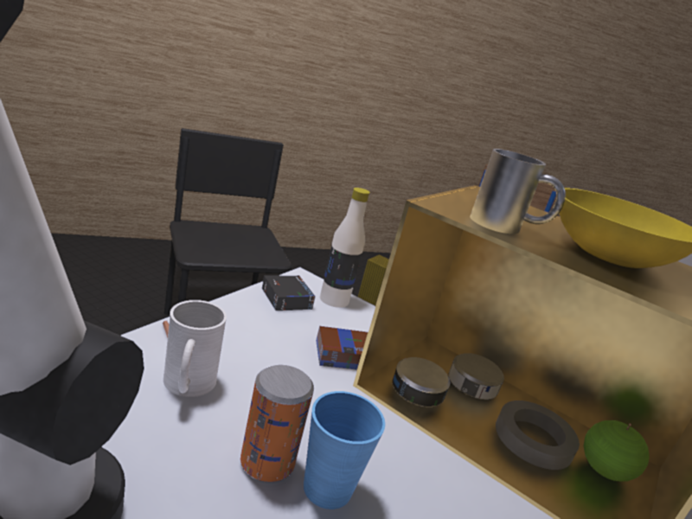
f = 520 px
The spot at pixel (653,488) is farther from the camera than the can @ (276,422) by 17 cm.
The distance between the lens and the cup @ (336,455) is 54 cm.
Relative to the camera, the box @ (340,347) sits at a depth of 83 cm.
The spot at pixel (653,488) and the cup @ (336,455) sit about 50 cm from each other.
